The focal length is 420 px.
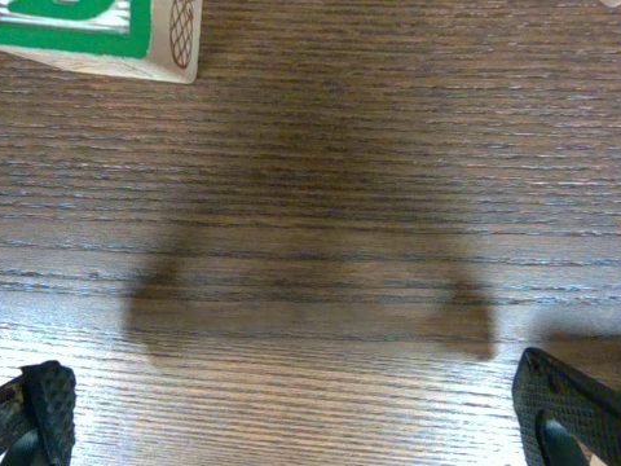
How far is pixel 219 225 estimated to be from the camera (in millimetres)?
101

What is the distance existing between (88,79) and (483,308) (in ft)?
0.36

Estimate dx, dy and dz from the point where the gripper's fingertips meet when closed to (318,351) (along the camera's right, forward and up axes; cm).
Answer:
(1.0, 1.3, 0.4)

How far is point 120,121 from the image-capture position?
0.10 m

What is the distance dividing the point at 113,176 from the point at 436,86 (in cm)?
7.8

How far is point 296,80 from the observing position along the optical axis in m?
0.10

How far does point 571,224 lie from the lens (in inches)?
3.99

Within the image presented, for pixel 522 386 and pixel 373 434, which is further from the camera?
pixel 373 434

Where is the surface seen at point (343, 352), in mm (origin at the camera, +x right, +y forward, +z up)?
(8, 108, -31)

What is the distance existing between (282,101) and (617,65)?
2.85 inches

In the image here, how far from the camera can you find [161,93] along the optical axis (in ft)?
0.31

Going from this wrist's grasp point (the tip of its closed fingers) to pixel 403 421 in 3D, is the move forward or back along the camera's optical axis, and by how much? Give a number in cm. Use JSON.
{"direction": "forward", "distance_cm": 1.7}

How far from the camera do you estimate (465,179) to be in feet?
0.33

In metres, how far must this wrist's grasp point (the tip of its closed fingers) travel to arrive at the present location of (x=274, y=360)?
0.01

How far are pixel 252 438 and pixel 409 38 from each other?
107 mm

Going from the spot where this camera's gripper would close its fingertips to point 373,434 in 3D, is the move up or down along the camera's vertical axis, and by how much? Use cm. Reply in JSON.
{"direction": "down", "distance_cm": 2.0}

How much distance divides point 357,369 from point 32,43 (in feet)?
0.32

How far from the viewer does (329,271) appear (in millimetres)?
104

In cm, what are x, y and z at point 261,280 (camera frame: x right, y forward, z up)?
(-1.2, 10.4, -1.2)

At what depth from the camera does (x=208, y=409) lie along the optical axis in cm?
11.2

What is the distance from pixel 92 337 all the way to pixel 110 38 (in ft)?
0.26

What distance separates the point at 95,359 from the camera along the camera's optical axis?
109 mm

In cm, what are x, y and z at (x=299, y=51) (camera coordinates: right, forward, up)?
(-0.3, 9.3, 4.0)
